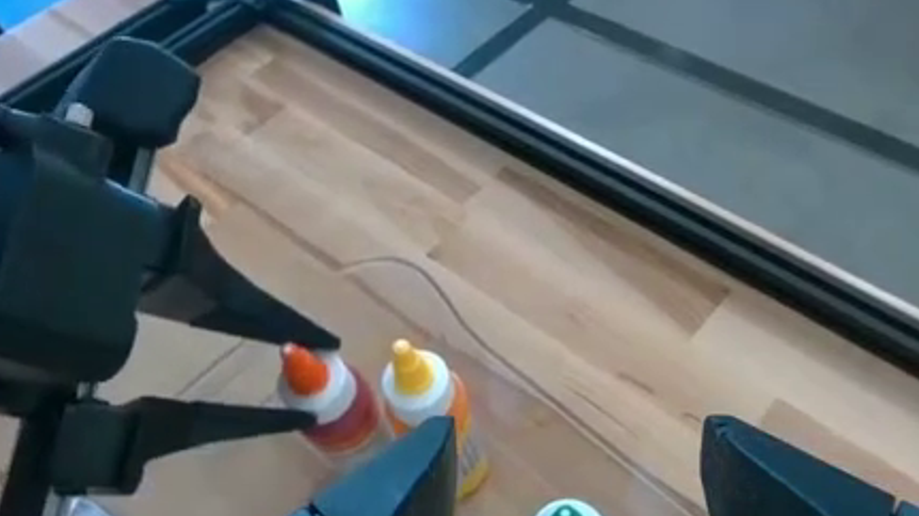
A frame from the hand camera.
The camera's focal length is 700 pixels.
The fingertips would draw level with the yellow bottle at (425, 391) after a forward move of 14.7 cm.
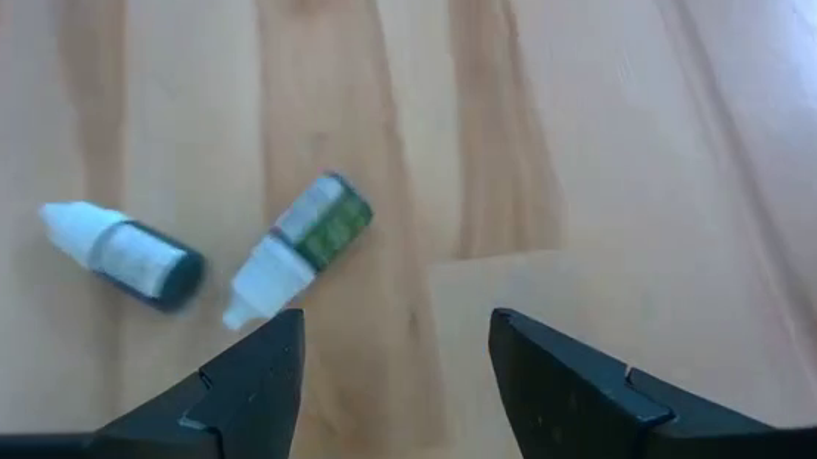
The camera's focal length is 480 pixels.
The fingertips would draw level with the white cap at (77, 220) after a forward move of 2.9 cm.
